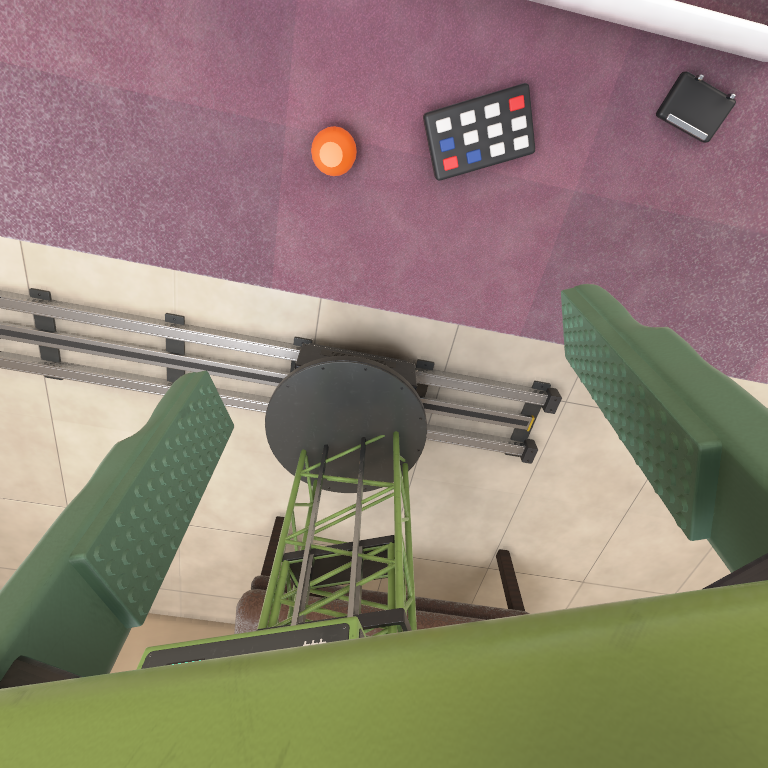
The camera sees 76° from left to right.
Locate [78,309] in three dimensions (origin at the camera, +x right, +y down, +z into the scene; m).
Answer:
(-0.955, -0.233, 1.522)

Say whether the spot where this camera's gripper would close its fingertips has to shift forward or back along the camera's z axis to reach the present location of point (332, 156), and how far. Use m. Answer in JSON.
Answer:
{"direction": "forward", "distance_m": 0.439}

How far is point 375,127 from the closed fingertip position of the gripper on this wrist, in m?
0.566

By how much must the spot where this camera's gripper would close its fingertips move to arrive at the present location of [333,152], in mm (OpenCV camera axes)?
(-61, -271, 437)

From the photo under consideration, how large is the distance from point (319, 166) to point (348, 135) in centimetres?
5.1

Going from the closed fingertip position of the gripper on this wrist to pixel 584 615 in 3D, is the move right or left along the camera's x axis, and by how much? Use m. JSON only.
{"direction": "right", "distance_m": 0.018}

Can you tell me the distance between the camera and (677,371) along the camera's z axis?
90 millimetres

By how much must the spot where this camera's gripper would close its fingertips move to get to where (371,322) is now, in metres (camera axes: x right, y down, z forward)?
(-0.040, -0.193, 1.426)

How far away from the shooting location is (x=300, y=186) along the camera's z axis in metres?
0.651

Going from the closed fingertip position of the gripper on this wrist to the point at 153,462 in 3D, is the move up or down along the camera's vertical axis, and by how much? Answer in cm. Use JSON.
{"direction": "down", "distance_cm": 2.4}

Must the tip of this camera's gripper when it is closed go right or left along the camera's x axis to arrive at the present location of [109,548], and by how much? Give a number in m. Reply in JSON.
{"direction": "left", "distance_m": 0.053}

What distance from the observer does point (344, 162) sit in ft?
1.958

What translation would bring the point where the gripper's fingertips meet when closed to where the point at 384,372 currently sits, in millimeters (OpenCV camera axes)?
(1, -26, 1222)

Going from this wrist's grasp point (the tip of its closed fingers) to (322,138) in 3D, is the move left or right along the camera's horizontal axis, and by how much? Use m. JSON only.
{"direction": "left", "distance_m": 0.074}

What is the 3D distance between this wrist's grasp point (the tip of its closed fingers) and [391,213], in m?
0.569

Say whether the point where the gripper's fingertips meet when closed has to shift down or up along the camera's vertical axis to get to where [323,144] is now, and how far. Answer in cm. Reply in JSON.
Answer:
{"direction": "up", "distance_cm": 27.9}

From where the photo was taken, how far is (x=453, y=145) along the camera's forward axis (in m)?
0.604

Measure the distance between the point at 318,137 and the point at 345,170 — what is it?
0.160 feet

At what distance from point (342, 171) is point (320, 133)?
5.0cm

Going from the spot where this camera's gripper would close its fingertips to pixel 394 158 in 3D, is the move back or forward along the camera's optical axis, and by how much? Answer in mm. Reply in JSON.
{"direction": "forward", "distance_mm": 487}
